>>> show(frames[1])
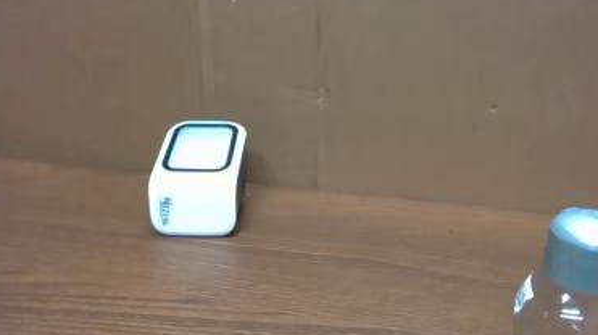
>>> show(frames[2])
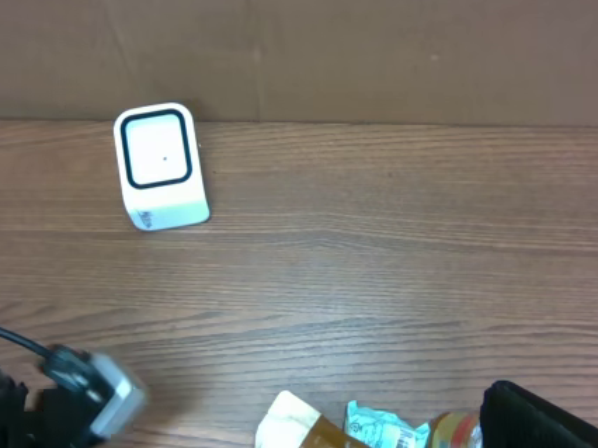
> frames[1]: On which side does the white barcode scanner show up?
left
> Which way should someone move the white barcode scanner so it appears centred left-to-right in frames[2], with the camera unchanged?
right
